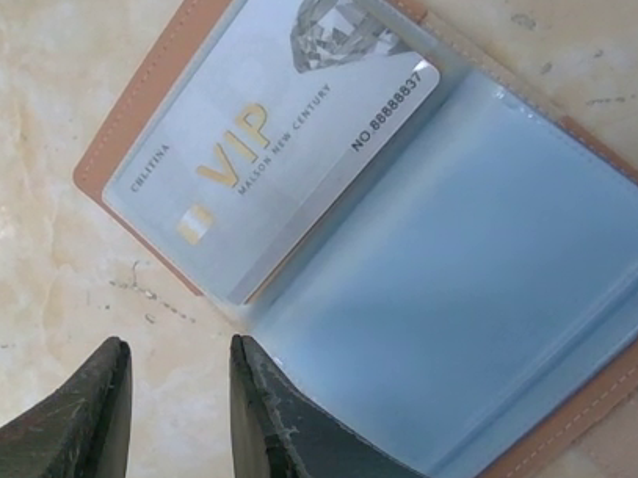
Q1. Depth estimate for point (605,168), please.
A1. Along the camera's viewing axis, point (605,168) is 6.8 inches out.

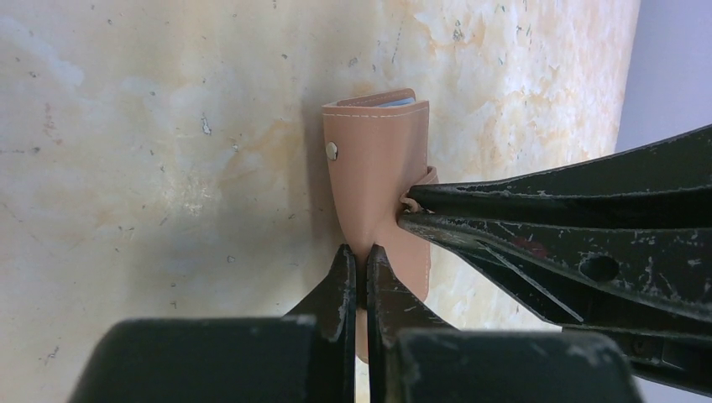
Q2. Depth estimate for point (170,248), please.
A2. Along the camera's viewing axis, point (170,248) is 4.5 inches out.

